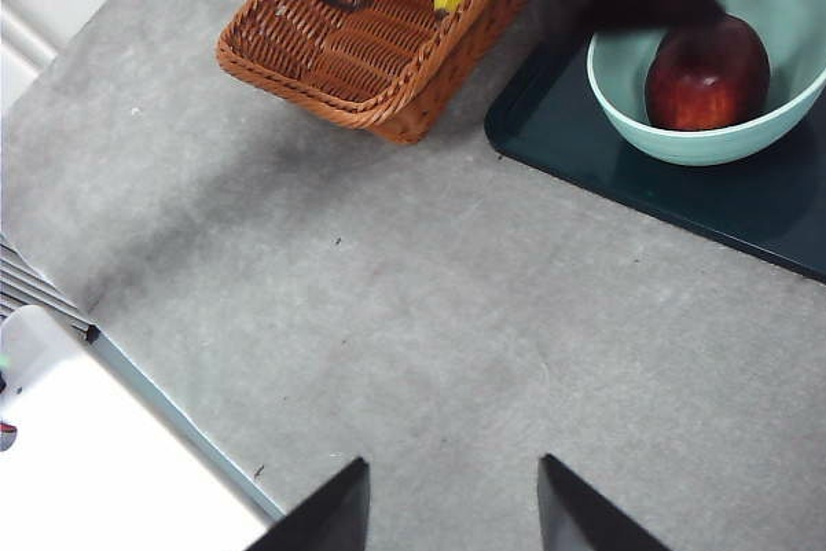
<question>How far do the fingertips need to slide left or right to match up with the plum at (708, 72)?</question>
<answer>12.3 cm to the right</answer>
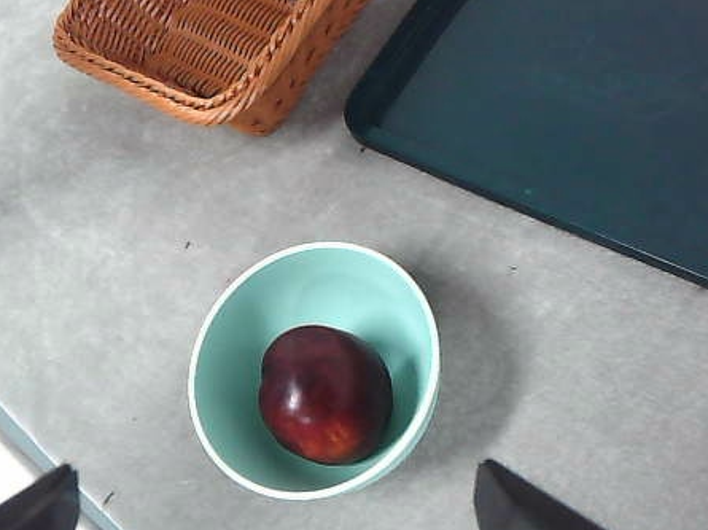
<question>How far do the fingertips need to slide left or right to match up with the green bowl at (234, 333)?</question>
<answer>2.2 cm to the left</answer>
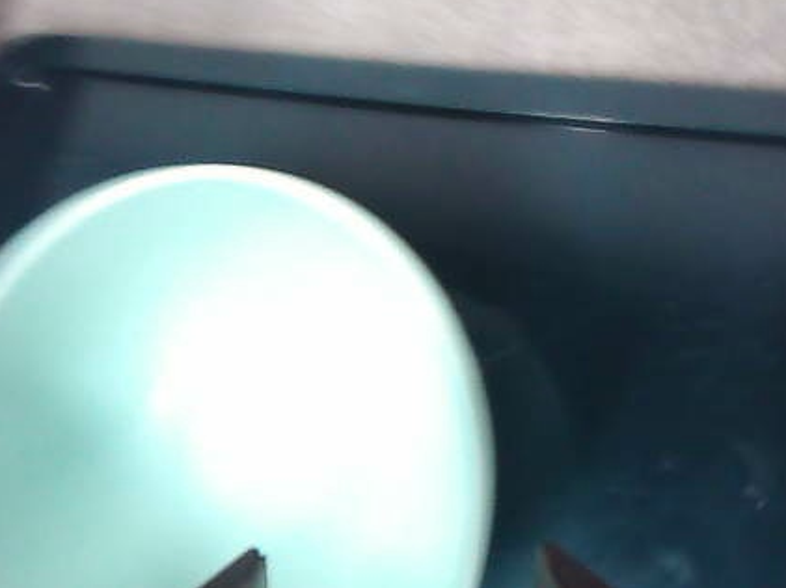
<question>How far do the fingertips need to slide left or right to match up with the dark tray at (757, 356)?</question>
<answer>7.6 cm to the right</answer>
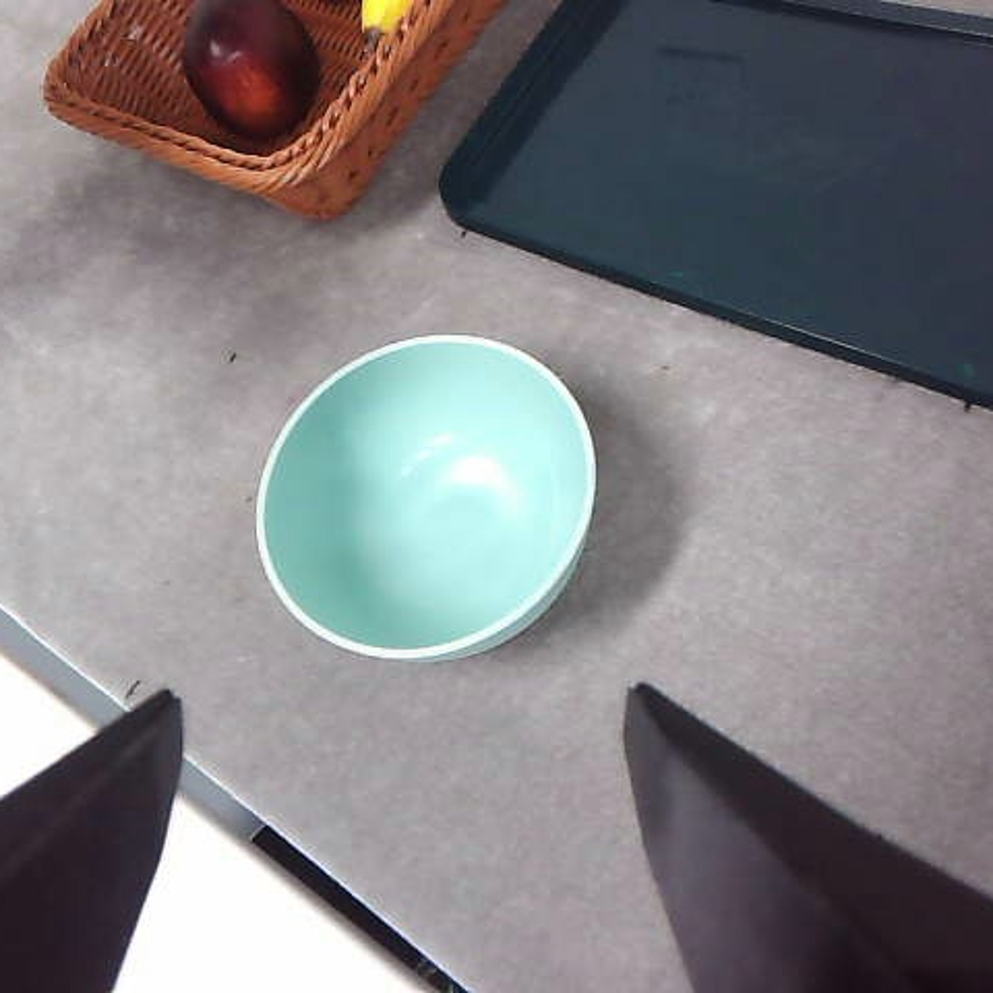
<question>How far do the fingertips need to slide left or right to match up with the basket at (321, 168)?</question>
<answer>3.4 cm to the left</answer>
